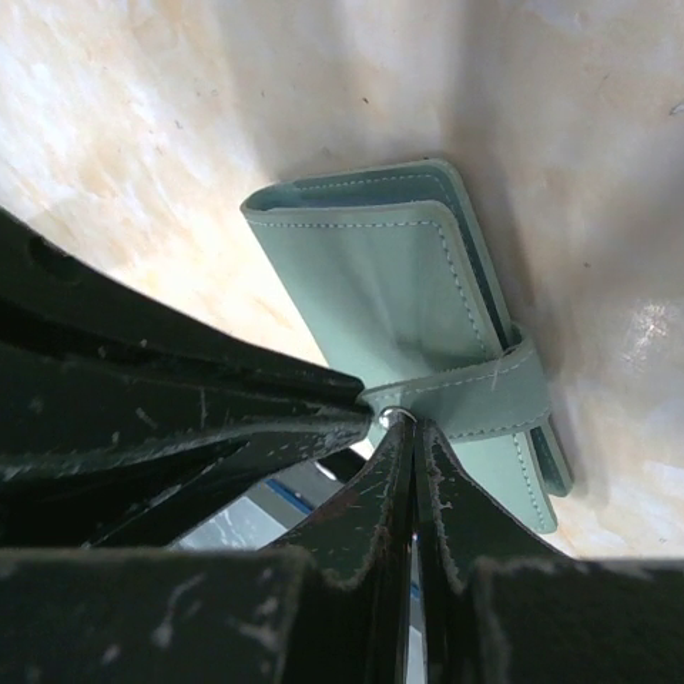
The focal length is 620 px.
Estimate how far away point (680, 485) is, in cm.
15.1
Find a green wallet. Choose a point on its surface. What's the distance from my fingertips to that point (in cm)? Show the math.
Where the fingertips would meet: pixel (415, 431), depth ≈ 14.9 cm
Green wallet: pixel (366, 234), depth ≈ 13.1 cm
Forward = object depth − fingertip depth = 13.1 − 14.9 = -1.8 cm
Right of the fingertips ≈ -1.0 cm
Down from the fingertips ≈ -4.4 cm
Distance = √(forward² + right² + down²) = √((-1.8)² + (-1.0)² + (-4.4)²) = 4.9 cm
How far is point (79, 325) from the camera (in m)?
0.095
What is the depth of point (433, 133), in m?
0.130
